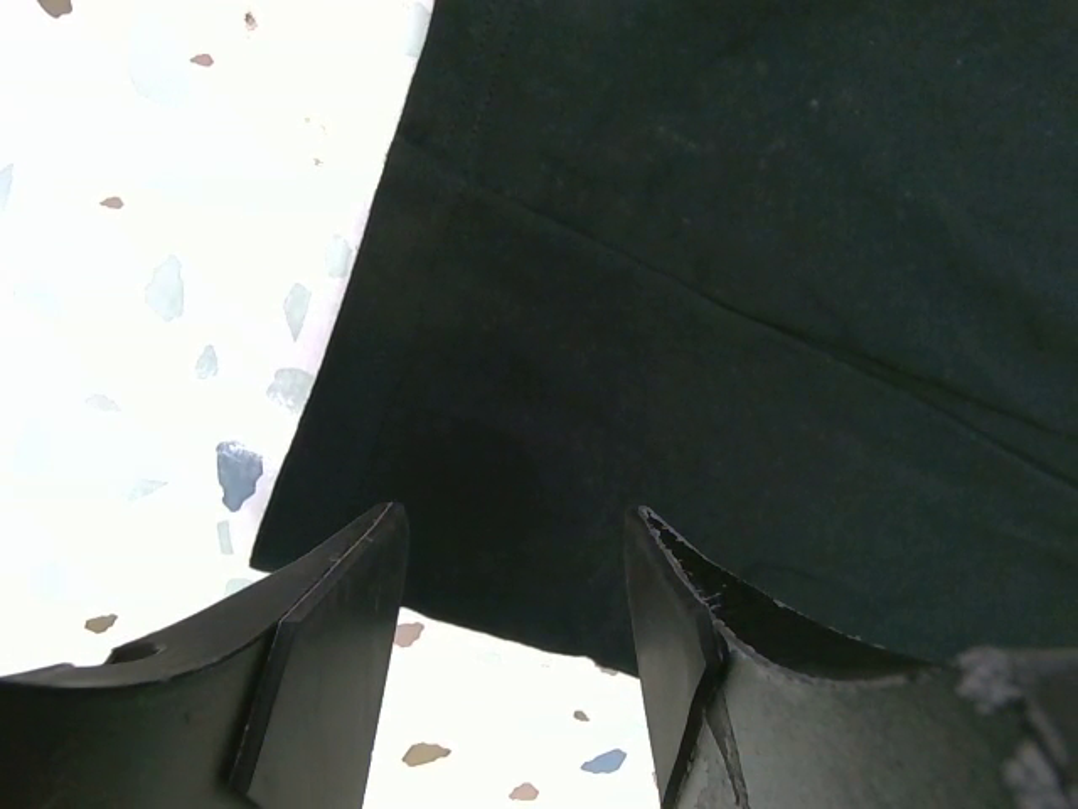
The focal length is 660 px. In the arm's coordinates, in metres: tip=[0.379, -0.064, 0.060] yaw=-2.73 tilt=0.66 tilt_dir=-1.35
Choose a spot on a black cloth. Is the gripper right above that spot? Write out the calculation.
Black cloth: pixel (725, 265)
Where the gripper would land: (496, 462)
Error right in the picture: about 0.066 m
Error up in the picture: about 0.057 m
Picture right, in the arm's axes = (cos(yaw), sin(yaw)) = (cos(-2.73), sin(-2.73)) = (-0.916, -0.400)
Picture up, in the arm's axes = (-sin(yaw), cos(yaw)) = (0.400, -0.916)
Move = error right * picture right + error up * picture up = 0.066 * (-0.916, -0.400) + 0.057 * (0.400, -0.916) = (-0.038, -0.079) m
Target = tip + move = (0.379, -0.064) + (-0.038, -0.079) = (0.341, -0.143) m
Length of the move = sqrt((-0.038)^2 + (-0.079)^2) = 0.088 m
Lined up (within 0.02 m)? 0.088 >= 0.02, so no
